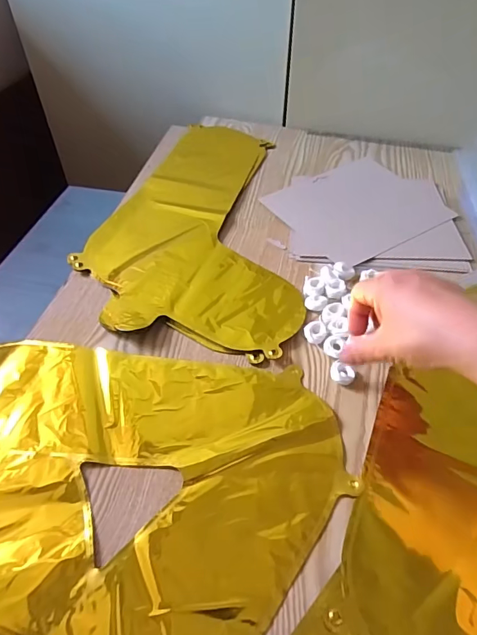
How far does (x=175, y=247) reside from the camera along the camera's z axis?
493 mm

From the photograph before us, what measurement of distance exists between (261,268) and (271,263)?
17mm

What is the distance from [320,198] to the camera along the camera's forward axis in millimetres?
568

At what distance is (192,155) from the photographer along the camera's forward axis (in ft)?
2.097

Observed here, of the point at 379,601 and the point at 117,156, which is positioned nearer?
the point at 379,601

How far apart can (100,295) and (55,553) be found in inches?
9.54

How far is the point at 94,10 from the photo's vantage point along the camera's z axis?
0.758m

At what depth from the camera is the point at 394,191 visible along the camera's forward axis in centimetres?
58.4

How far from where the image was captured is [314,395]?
14.44 inches

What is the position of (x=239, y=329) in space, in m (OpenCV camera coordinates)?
(0.001, 0.011, 0.413)

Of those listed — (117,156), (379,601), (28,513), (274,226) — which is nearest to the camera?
(379,601)

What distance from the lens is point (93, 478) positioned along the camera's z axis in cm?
32.0

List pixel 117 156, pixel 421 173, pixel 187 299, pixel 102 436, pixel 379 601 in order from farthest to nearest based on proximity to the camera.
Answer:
pixel 117 156 → pixel 421 173 → pixel 187 299 → pixel 102 436 → pixel 379 601

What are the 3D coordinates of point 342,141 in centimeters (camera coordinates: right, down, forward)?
(16.4, -27.7, 68.4)

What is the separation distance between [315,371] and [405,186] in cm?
34.3

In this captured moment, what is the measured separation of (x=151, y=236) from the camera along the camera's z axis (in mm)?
510

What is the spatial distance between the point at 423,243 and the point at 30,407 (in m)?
0.451

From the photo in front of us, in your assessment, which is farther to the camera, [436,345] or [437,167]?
[437,167]

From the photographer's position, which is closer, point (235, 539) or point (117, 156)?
point (235, 539)

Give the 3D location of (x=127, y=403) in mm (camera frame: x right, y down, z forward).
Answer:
(-92, 71, 361)

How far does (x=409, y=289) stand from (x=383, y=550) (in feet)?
0.582

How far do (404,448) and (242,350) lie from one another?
6.16 inches

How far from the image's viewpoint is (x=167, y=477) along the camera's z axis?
0.322 metres
